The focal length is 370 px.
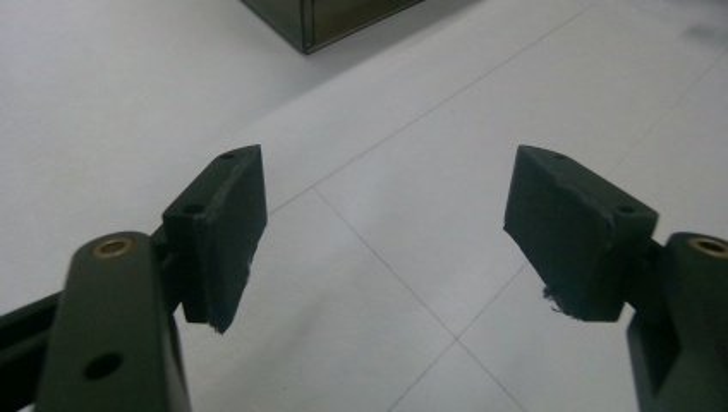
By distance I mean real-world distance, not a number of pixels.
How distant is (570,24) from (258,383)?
306 millimetres

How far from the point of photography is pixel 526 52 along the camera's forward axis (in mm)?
248

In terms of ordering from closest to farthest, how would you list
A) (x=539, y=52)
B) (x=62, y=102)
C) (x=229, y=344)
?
1. (x=229, y=344)
2. (x=62, y=102)
3. (x=539, y=52)

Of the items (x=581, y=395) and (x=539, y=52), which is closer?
(x=581, y=395)

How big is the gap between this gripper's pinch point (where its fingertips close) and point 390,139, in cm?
9.6

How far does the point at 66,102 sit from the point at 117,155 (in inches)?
1.90

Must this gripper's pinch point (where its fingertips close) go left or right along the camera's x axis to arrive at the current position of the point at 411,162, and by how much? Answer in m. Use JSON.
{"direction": "right", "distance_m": 0.019}

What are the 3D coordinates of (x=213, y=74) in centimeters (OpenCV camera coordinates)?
(-8.6, -7.5, 21.2)

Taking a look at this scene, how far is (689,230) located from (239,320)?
0.217m

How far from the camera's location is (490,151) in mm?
200

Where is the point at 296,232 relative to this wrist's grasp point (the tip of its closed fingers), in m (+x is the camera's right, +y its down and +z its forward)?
(-0.035, 0.016, 0.058)

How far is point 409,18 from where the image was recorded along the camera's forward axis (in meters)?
0.257

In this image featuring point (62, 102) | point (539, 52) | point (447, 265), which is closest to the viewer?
point (447, 265)

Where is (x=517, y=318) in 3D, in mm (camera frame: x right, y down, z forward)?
(64, 47, 154)

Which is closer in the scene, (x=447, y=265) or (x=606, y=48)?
(x=447, y=265)

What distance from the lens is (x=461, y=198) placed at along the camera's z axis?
7.20 inches

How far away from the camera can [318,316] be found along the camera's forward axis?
0.484 feet

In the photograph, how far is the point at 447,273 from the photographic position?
16.2cm

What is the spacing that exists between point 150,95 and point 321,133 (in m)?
0.095

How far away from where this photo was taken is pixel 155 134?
18.6 centimetres

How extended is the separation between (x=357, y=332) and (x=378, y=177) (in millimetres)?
75

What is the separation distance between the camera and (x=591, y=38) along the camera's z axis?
264 millimetres

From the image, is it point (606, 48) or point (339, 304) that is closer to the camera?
point (339, 304)

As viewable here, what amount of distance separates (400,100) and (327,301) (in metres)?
0.124

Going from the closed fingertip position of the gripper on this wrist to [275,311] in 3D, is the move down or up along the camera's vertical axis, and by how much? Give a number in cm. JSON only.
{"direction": "down", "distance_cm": 4.6}

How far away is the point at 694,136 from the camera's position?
0.724 ft

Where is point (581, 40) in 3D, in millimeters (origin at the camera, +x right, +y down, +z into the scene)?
(154, -118, 262)
